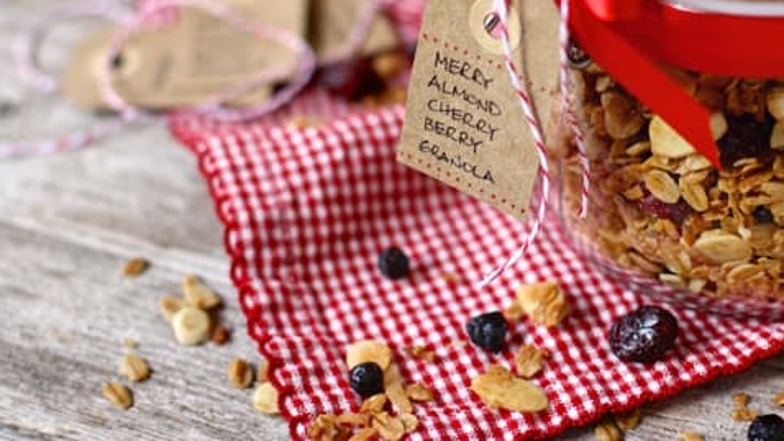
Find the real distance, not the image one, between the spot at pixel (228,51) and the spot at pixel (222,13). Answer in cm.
2.2 cm
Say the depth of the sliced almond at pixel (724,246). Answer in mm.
500 mm
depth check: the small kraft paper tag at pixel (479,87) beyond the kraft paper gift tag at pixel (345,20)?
nope
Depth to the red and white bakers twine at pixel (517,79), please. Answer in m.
0.485 m
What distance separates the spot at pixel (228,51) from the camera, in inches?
26.1 in
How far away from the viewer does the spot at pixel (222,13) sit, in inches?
26.8 in
